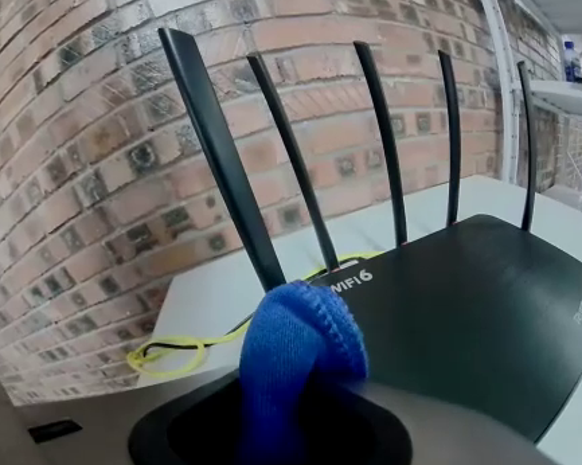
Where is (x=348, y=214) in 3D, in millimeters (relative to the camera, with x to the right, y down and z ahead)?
(117, -38, 408)

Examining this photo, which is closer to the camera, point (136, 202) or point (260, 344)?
point (260, 344)

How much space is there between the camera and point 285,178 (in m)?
0.36

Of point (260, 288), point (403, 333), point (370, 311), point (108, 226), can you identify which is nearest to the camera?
point (403, 333)

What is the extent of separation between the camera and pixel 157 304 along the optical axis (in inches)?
14.44

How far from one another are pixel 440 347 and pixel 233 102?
380 mm

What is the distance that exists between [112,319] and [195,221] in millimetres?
329

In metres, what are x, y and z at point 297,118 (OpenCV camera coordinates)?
(0.013, -0.192, 0.328)

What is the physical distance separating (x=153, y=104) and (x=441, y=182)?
2.041 feet

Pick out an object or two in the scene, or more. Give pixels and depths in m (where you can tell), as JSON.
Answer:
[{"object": "black router", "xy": [479, 304]}, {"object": "blue cloth", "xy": [297, 339], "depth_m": 0.082}]

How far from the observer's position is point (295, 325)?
3.35 inches

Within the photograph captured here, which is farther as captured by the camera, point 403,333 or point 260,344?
point 403,333

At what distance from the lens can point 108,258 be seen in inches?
12.09

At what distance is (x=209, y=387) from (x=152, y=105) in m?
0.38

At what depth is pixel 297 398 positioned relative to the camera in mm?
72

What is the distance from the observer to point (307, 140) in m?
0.34

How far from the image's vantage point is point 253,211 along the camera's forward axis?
3.40 inches

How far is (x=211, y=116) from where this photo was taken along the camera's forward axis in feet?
0.23
